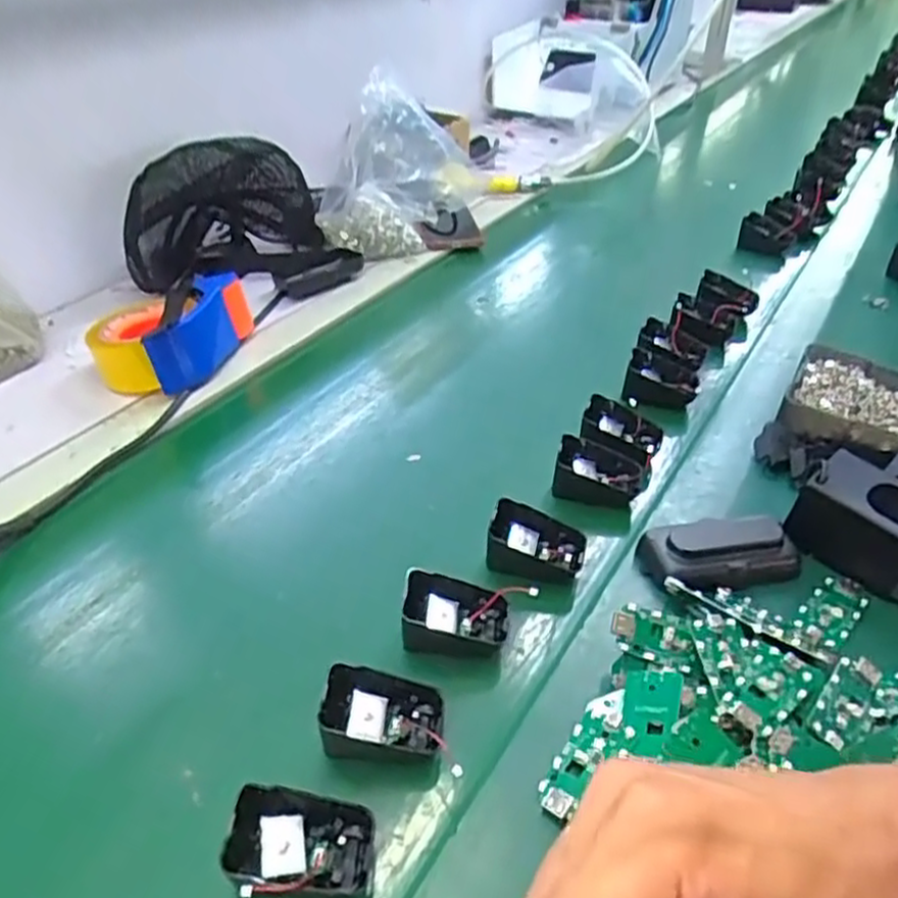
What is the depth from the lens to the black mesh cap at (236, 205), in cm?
86.9
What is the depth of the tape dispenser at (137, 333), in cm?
72.2
